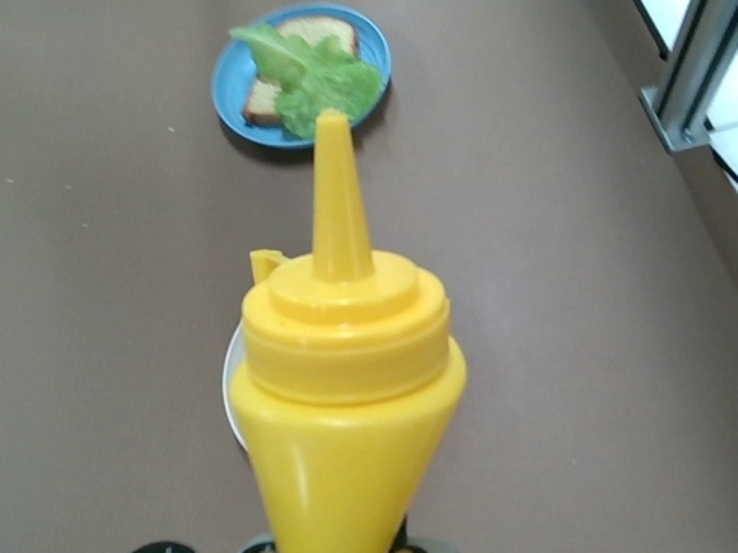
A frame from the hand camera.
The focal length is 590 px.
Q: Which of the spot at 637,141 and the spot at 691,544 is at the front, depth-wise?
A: spot at 691,544
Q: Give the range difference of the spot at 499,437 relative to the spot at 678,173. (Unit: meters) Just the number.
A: -0.074
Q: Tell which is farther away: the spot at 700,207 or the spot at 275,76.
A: spot at 275,76
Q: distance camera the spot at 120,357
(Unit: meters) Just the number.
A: 0.571
